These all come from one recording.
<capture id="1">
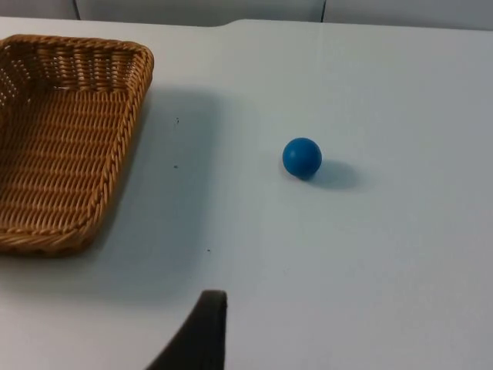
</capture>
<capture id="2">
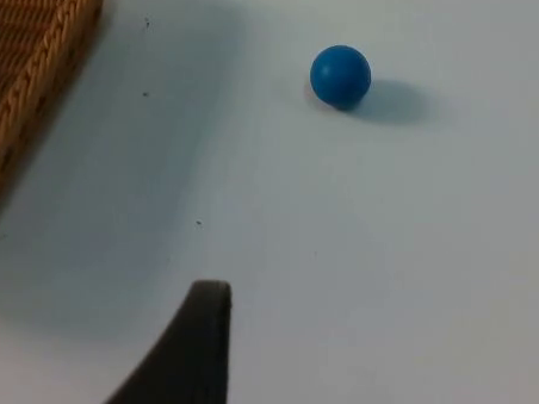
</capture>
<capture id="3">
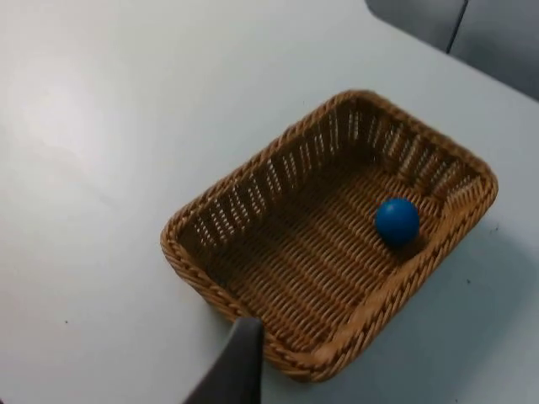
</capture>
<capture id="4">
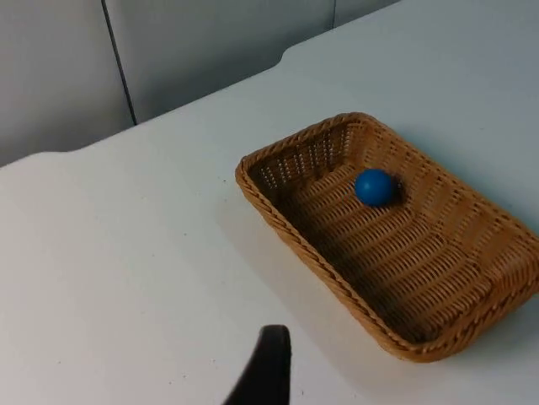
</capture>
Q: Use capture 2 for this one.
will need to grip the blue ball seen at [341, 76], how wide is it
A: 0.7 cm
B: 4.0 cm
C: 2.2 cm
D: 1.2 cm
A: B: 4.0 cm
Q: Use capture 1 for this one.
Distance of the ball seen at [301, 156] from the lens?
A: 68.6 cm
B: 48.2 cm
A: B: 48.2 cm
